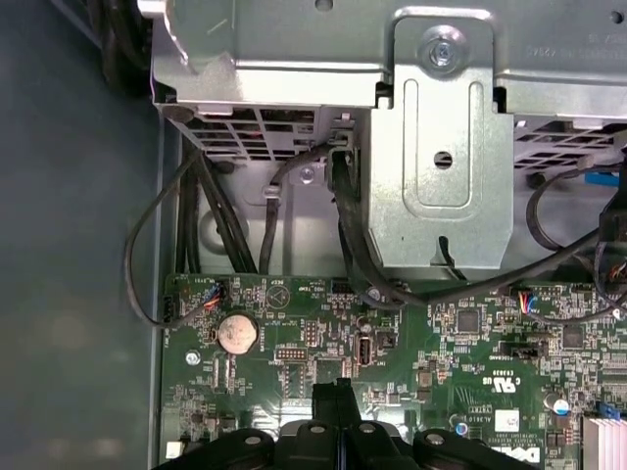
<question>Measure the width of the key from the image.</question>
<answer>Not in the image</answer>
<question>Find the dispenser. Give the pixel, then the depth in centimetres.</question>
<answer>Not in the image</answer>
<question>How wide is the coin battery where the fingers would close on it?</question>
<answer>2.0 centimetres</answer>
